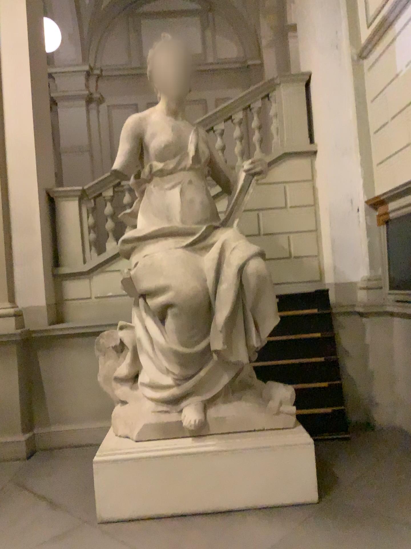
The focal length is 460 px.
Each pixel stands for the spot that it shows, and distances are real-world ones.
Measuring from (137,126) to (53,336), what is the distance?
2475 mm

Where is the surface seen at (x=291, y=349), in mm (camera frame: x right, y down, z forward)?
(905, 846, 4773)

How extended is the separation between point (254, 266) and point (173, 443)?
142 cm

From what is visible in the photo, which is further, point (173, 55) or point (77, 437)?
point (77, 437)

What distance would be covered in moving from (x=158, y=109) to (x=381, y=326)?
10.2ft

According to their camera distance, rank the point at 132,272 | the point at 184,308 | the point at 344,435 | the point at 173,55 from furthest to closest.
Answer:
1. the point at 344,435
2. the point at 173,55
3. the point at 132,272
4. the point at 184,308

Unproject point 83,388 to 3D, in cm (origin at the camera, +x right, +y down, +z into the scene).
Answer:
(-131, 130, 495)

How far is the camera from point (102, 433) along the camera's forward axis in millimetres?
4844

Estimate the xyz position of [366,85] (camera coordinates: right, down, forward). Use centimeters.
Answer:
(166, -188, 470)

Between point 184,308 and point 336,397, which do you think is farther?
point 336,397

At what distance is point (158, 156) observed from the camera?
3.68m

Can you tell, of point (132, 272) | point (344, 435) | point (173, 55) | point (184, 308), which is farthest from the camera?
point (344, 435)

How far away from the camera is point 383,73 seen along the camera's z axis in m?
4.45

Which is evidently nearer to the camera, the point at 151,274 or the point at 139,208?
the point at 151,274

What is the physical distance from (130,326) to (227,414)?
1.03 m

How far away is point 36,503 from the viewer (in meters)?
3.58

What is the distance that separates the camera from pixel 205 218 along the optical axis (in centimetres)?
370

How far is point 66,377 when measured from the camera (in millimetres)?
4941

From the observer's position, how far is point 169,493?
3.26 m

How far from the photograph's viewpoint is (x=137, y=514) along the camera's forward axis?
3244 mm

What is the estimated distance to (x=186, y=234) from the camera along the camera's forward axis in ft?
11.5

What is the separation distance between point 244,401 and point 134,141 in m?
2.23

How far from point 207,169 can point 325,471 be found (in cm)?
276
